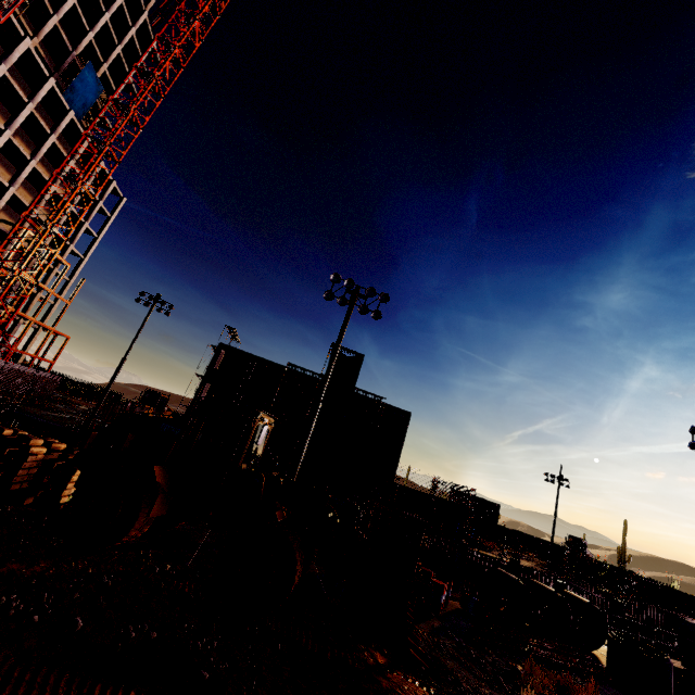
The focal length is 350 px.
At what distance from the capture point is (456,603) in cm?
1417

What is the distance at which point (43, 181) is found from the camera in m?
42.8

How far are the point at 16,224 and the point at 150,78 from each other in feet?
69.5

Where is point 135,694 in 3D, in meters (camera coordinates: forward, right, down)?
(4.79, -2.92, 4.78)

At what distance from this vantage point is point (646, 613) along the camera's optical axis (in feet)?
122

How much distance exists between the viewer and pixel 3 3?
94.0 feet

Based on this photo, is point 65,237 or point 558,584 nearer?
point 558,584

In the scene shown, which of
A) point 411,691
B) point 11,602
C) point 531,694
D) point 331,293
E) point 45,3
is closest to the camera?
point 11,602

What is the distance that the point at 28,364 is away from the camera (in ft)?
147

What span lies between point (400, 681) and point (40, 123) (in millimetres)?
57218

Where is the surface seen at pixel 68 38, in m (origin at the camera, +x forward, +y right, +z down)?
(46.44, -37.22, -41.29)

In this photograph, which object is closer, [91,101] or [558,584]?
[558,584]

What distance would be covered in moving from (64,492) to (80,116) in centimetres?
5646

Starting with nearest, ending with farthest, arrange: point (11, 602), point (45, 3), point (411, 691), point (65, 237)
point (11, 602) < point (411, 691) < point (65, 237) < point (45, 3)

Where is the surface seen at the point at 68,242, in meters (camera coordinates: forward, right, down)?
(49.12, -39.38, -14.81)

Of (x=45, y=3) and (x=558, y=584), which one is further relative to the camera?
(x=45, y=3)

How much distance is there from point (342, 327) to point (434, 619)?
36.8 ft

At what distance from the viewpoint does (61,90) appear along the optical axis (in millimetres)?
44469

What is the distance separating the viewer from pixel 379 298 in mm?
15617

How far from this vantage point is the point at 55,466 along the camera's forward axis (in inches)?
403

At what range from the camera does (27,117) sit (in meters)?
38.7

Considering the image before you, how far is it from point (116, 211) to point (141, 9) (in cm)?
2959

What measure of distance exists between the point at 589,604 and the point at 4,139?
5883 cm
